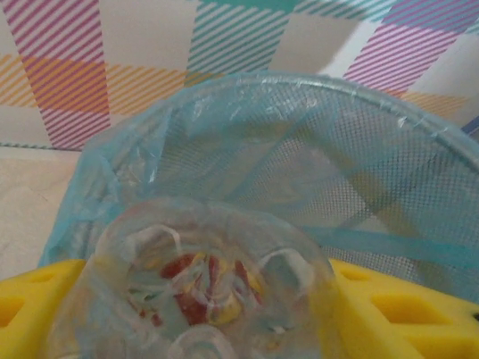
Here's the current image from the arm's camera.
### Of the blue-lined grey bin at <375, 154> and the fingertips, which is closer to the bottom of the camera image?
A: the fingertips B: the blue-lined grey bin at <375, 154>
A

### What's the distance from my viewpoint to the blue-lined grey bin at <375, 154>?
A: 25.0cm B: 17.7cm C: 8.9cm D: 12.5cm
A

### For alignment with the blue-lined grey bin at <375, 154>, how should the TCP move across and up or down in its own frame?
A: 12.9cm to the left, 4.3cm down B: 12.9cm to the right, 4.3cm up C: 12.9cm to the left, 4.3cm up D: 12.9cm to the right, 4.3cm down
D

